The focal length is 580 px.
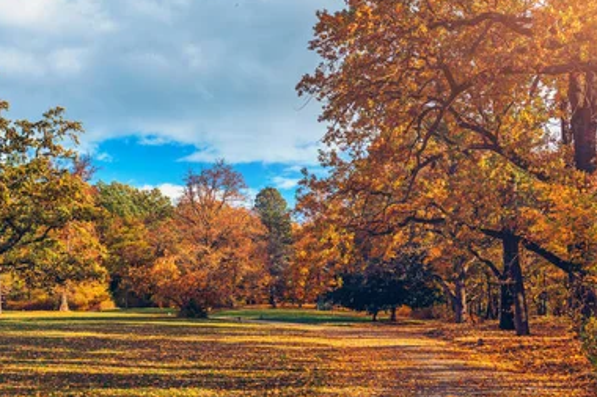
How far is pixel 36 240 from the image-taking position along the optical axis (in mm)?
36291

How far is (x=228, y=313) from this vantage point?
5741cm

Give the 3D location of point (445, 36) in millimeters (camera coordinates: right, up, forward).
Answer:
(4033, 4481, 16137)

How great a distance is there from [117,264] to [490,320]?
1592 inches

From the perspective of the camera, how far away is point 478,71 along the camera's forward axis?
1518 centimetres

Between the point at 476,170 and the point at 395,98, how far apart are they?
857cm

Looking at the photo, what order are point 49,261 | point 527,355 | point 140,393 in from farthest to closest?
point 49,261 > point 527,355 > point 140,393

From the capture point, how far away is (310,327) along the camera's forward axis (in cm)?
3952

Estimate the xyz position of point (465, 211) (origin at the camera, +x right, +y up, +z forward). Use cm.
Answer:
(653, -46, 2344)

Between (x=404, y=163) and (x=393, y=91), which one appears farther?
(x=404, y=163)

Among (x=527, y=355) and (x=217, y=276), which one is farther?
(x=217, y=276)

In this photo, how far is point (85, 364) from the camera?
55.6ft

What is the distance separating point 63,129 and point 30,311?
2964 centimetres

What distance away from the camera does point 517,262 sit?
2648 cm

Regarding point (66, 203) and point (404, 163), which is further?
point (66, 203)

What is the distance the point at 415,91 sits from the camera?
16494mm

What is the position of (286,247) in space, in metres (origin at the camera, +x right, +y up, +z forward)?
(-1.57, -6.05, 73.14)

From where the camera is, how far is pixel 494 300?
178ft

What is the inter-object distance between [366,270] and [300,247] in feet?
48.8

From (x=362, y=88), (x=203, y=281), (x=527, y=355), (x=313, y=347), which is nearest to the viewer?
(x=362, y=88)

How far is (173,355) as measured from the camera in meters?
20.0

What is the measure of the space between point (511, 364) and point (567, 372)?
2520 mm

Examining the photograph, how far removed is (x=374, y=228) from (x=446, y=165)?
689 centimetres
